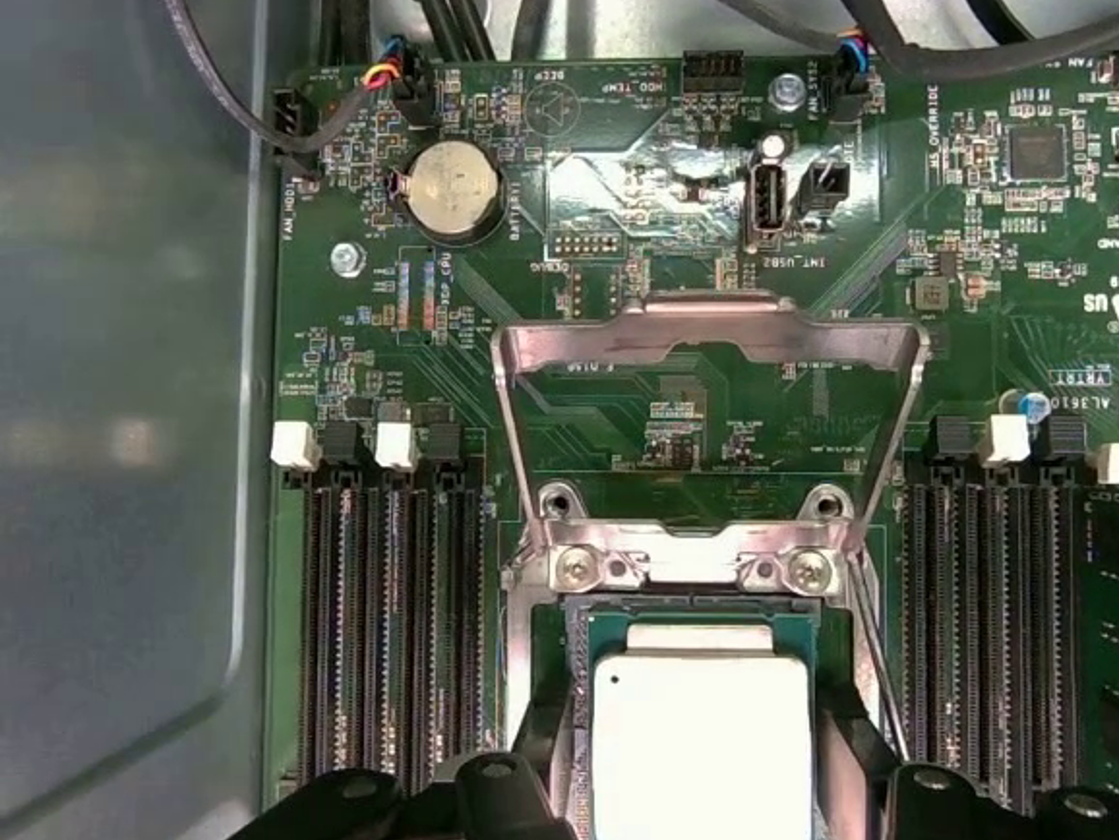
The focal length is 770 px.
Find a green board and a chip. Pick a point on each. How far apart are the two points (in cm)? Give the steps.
Green board: at (620, 217), depth ≈ 16.3 cm
Chip: at (697, 750), depth ≈ 14.4 cm
Offset in the image plane ≈ 10.6 cm
Depth offset = 16.3 − 14.4 = 1.9 cm
Distance = √(offset in the image plane² + depth offset²) = √(10.6² + 1.9²) = 10.8 cm
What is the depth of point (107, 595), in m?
0.120
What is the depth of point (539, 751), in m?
0.119
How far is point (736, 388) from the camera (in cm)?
16.0
